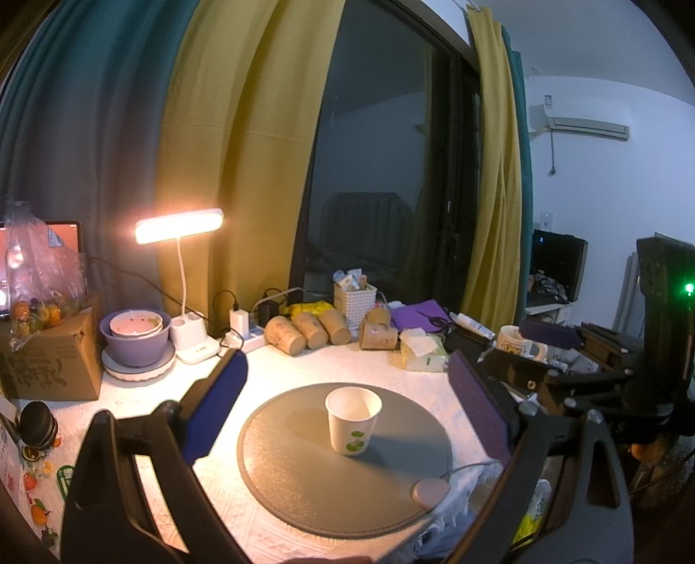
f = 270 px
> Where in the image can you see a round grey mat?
(x=304, y=477)
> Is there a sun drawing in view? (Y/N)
N
